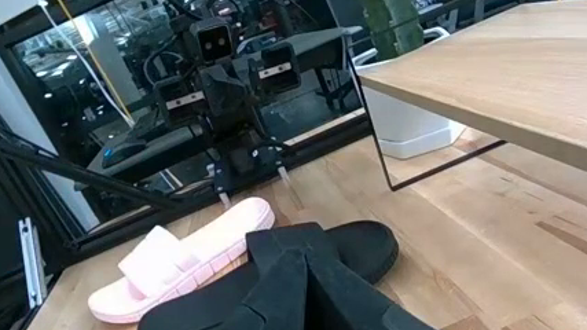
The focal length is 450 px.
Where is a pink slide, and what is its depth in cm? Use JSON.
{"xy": [169, 264], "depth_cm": 50.7}
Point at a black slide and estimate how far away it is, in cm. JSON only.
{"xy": [182, 321], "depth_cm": 41.5}
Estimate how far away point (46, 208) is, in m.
0.758
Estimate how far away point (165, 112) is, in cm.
57.4
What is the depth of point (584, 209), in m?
0.375
